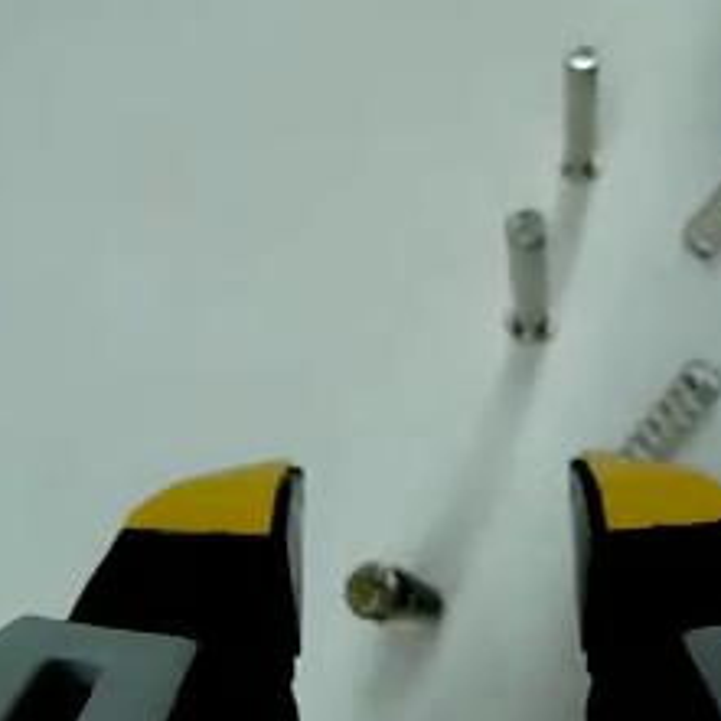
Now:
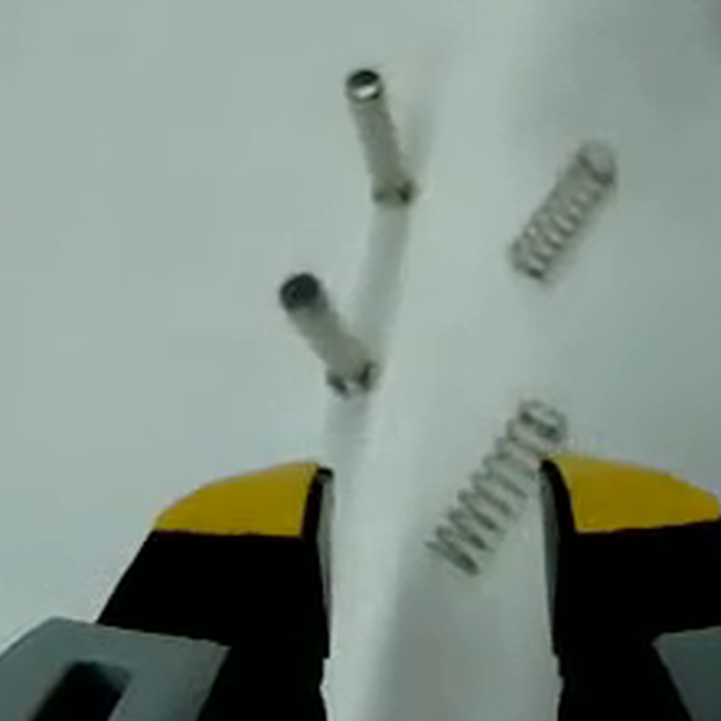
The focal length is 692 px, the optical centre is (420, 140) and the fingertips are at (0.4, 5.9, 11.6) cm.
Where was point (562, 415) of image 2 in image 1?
out of view
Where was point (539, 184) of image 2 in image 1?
[711, 176]
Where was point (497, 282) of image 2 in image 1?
[669, 257]
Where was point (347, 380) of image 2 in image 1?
[526, 328]
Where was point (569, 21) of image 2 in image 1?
out of view
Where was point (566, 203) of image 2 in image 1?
out of view
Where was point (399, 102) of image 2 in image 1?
[602, 82]
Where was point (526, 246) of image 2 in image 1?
[698, 229]
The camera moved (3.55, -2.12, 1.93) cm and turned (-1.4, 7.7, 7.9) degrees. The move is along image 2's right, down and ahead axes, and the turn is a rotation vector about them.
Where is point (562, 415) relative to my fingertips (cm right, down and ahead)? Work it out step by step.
In image 1: out of view, so can't triangulate
Depth by eye ≈ 19.3 cm
Right of the camera ≈ 4.3 cm
Down from the camera ≈ 8.2 cm
From the fingertips = (right, down, depth) - fingertips = (4.3, 8.2, 19.3) - (0.4, 5.9, 11.6) = (3.9, 2.3, 7.7) cm
Between the fingers? no
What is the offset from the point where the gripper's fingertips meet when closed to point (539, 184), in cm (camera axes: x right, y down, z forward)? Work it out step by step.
In image 1: (711, 176)
Lens distortion: too large to triangulate
Depth by eye ≈ 24.9 cm
Right of the camera = (x - centre x) × depth / focal length = (539 - 420) × 24.9 / 692 = 4.3 cm
Down from the camera = (y - centre y) × depth / focal length = (184 - 140) × 24.9 / 692 = 1.6 cm
From the fingertips = (right, down, depth) - fingertips = (4.3, 1.6, 24.9) - (0.4, 5.9, 11.6) = (3.9, -4.3, 13.3) cm
Between the fingers? no
